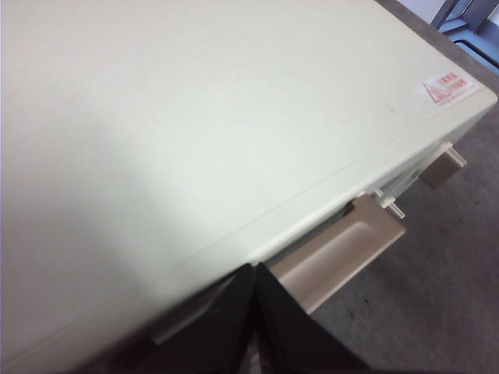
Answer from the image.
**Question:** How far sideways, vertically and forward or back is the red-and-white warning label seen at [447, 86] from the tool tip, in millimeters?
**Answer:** 113 mm to the right; 53 mm up; 114 mm forward

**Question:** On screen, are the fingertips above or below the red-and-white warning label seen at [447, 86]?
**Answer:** below

